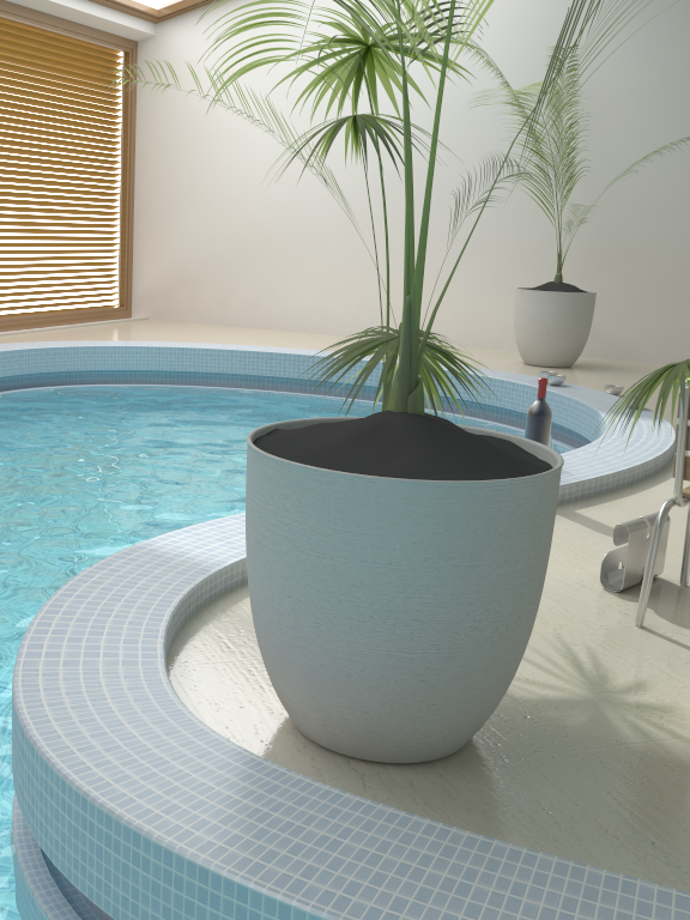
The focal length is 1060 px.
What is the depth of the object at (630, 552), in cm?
343.6
